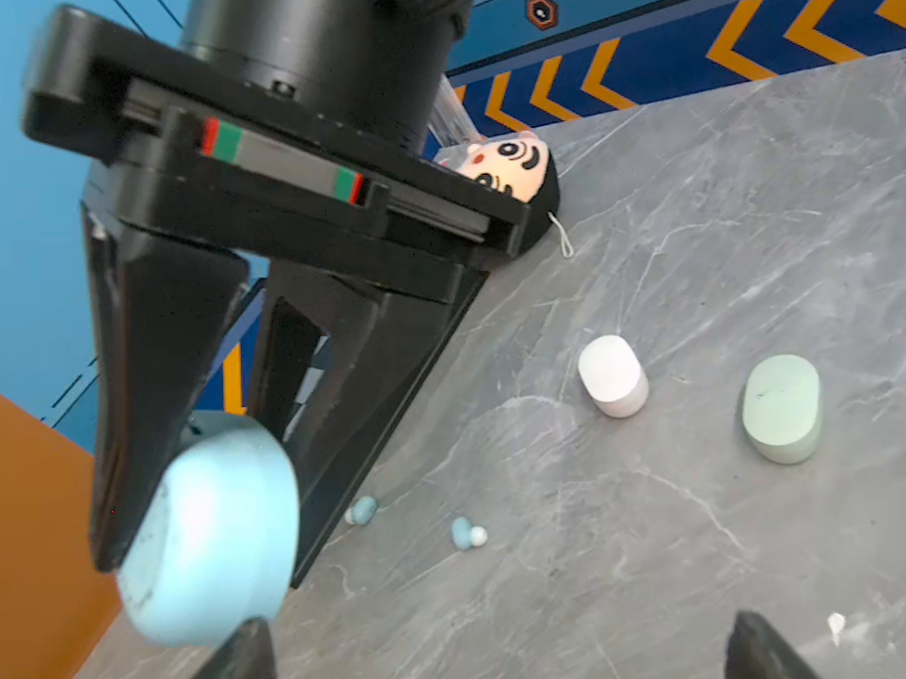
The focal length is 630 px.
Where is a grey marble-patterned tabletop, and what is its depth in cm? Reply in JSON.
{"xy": [891, 284], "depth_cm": 40.7}
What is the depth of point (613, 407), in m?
0.43
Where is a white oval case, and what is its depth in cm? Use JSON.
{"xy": [613, 375], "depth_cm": 44.0}
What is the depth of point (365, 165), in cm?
12.8
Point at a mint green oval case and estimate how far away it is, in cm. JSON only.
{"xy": [780, 408], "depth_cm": 36.0}
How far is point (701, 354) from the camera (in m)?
0.45
